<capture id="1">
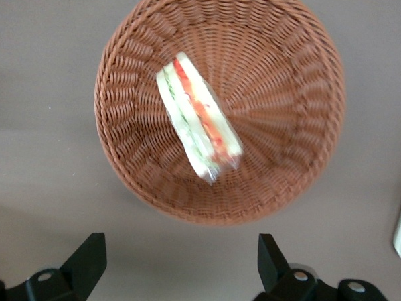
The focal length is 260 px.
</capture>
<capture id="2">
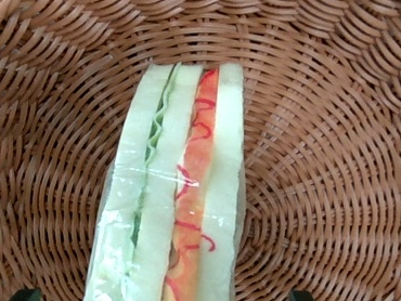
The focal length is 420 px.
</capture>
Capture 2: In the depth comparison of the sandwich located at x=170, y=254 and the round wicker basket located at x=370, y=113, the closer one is the sandwich.
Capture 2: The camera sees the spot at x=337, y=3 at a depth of 7.3 inches.
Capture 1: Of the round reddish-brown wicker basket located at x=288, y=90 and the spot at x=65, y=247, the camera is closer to the round reddish-brown wicker basket located at x=288, y=90.
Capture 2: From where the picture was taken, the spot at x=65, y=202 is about 9.0 inches away.
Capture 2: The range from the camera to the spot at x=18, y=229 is 9.3 inches.
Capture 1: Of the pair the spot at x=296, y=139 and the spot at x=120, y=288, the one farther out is the spot at x=120, y=288.
